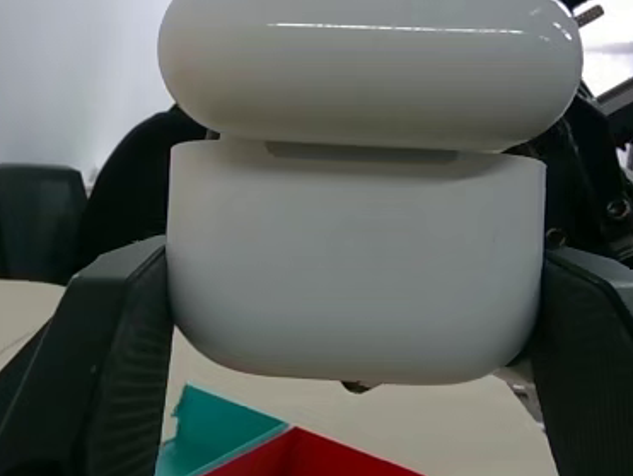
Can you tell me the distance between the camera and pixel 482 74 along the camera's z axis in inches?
2.99

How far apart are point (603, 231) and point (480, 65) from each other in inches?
5.09

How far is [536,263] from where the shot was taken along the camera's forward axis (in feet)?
0.298

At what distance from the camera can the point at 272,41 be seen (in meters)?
0.075

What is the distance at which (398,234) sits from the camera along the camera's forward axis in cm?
8.7

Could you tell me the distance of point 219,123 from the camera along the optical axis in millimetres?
82

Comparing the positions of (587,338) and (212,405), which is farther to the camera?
(212,405)

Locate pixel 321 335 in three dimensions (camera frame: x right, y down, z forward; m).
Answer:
(0.001, 0.013, 0.088)

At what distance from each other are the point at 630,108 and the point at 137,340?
167 mm

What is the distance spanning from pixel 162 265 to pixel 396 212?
0.032 metres

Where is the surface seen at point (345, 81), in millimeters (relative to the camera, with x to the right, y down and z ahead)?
(3, -18, 77)

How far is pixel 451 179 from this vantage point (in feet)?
0.284

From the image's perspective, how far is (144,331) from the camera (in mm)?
80

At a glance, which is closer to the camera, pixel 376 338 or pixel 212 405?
pixel 376 338

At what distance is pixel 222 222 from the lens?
0.087 metres

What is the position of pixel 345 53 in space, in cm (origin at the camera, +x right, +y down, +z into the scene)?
(0.3, -2.1, 7.6)

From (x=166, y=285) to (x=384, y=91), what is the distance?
3.9 cm

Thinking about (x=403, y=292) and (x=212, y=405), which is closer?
(x=403, y=292)

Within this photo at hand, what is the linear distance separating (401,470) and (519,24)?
301mm

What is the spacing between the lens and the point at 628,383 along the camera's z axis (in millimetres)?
70

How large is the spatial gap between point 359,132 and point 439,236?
0.017 metres
